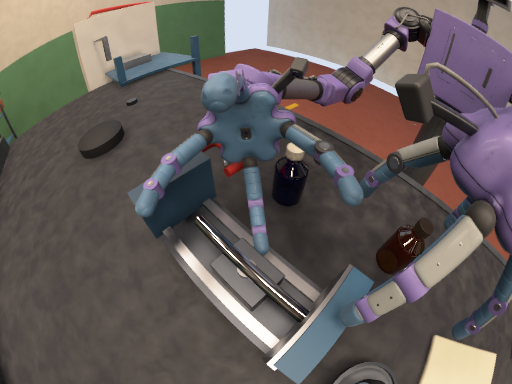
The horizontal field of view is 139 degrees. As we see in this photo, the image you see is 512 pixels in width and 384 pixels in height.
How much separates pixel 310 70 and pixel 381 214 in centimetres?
469.9

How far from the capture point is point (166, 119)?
0.67 metres

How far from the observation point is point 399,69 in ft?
12.39

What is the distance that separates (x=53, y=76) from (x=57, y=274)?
175.47 inches

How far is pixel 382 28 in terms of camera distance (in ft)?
11.18

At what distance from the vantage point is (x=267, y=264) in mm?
259

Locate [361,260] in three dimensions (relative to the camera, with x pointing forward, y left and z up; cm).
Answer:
(35.3, -20.2, -13.1)

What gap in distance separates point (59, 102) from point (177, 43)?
9.468 feet

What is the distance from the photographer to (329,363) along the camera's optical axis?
9.20 inches

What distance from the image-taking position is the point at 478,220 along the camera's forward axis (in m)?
0.07

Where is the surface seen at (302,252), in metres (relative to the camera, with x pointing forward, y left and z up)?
(0.366, -0.085, -0.110)

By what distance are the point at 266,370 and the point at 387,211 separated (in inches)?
16.51

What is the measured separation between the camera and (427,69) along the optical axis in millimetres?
72

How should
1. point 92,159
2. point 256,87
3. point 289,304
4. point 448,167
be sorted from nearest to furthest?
point 289,304 < point 256,87 < point 92,159 < point 448,167

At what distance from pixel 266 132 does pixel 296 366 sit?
0.881 ft

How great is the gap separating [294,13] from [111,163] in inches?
274.59

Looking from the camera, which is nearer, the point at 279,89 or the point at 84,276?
the point at 279,89

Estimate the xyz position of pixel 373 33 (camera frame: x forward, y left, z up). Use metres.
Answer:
(3.661, -2.971, 4.008)

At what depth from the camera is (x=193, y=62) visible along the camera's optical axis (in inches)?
49.05

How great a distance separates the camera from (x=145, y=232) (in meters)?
0.38

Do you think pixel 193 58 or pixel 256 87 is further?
pixel 193 58

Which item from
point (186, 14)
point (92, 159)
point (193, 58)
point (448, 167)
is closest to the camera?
point (92, 159)

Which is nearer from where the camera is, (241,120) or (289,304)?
(289,304)
